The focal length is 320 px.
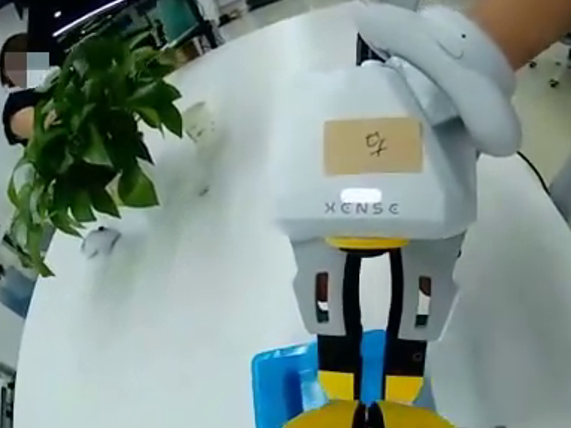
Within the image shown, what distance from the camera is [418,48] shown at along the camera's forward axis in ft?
0.23

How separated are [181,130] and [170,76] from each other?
1.10 metres

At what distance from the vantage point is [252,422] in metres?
0.26

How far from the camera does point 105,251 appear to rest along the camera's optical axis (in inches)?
23.25

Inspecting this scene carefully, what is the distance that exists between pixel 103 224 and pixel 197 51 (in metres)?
2.56

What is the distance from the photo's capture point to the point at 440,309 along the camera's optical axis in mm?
132

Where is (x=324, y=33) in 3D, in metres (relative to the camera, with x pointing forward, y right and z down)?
(0.938, 0.091, -0.612)

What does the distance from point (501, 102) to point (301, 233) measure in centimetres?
6.6

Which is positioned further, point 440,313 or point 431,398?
point 431,398

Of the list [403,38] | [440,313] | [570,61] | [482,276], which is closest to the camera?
[403,38]

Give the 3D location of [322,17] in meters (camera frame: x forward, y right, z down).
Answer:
(1.137, 0.098, -0.830)

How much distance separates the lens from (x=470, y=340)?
22.8 centimetres

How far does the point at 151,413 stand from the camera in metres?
0.31

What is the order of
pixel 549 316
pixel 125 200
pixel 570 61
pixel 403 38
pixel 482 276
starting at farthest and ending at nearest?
1. pixel 570 61
2. pixel 125 200
3. pixel 482 276
4. pixel 549 316
5. pixel 403 38

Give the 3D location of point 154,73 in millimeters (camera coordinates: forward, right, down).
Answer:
(418, -210, -213)

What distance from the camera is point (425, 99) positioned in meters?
0.08

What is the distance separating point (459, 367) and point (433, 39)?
0.851ft

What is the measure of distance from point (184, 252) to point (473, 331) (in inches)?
15.83

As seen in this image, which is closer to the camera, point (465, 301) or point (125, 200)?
point (465, 301)

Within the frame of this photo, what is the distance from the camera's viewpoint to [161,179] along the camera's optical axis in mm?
654

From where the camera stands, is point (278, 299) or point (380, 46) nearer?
point (380, 46)

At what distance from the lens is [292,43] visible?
96.0 centimetres

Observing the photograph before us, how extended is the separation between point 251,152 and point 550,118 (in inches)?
67.39
